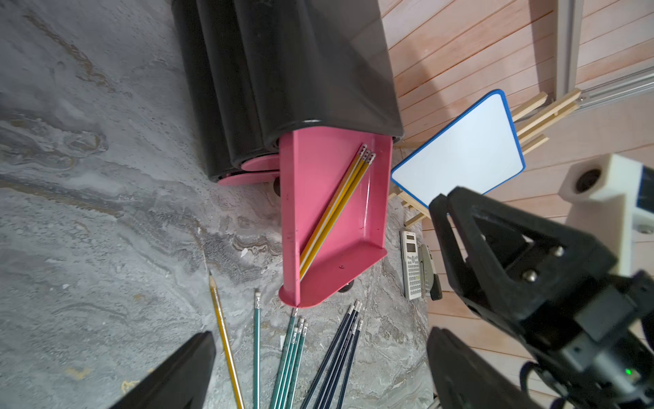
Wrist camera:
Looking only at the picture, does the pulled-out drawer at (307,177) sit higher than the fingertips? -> yes
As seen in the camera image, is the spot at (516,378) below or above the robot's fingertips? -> below
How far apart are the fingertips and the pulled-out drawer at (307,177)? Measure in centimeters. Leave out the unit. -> 16.2
